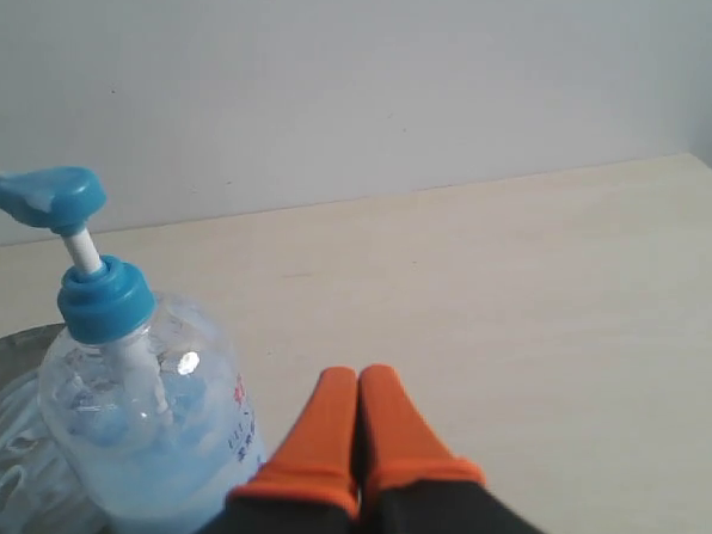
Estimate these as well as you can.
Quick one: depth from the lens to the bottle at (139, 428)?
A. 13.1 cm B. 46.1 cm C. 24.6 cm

C

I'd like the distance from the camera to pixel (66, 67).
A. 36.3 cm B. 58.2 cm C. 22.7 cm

B

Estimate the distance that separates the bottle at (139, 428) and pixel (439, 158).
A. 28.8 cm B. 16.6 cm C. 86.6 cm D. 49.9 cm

D

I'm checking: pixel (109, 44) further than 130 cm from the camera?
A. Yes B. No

B

